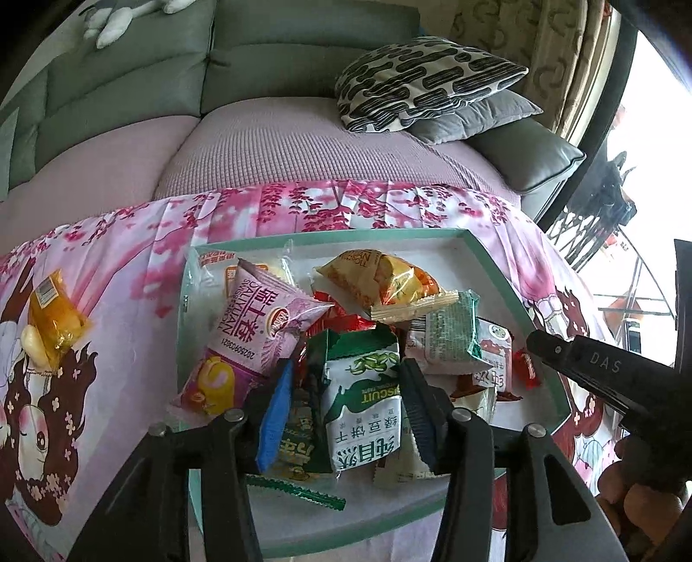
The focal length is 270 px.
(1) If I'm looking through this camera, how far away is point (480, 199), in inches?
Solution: 16
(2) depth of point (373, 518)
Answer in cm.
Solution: 13
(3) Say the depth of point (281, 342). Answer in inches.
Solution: 5
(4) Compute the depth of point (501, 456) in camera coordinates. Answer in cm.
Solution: 6
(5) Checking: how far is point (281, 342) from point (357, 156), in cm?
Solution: 37
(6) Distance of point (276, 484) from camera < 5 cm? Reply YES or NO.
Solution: NO
